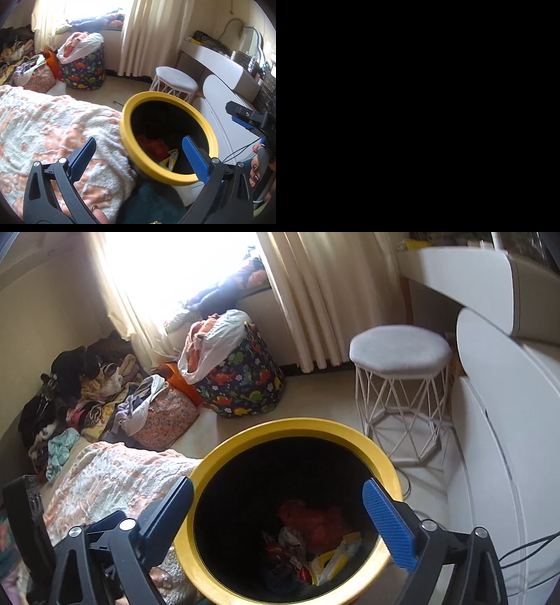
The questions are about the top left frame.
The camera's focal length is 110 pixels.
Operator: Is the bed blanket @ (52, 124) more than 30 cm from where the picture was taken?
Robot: No
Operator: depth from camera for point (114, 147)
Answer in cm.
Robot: About 20.8 cm.
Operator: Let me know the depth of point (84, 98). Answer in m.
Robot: It's 0.988 m away.
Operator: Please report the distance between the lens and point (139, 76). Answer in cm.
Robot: 135.0 cm from the camera.
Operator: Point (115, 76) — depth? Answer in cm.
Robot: 137.5 cm or so.
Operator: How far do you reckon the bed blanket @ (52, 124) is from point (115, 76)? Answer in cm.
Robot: Just about 128.3 cm.
